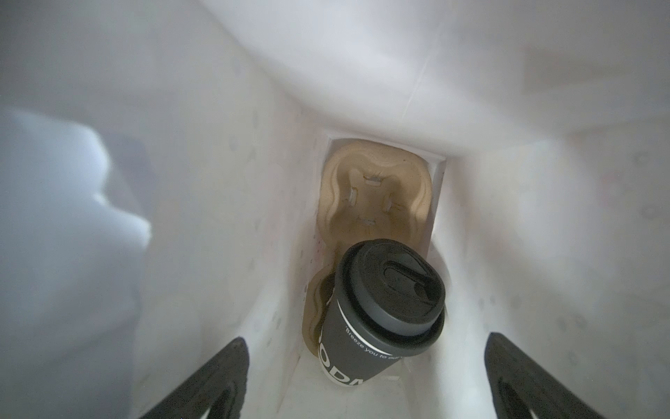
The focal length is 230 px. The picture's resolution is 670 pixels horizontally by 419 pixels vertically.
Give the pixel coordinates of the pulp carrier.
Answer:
(373,192)

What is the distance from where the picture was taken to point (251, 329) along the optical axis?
0.144 metres

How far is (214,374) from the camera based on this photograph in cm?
7.5

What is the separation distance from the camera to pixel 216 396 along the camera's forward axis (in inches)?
2.99

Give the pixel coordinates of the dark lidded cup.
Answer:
(347, 348)

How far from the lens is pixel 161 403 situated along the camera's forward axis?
0.204 ft

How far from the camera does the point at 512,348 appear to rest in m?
0.079
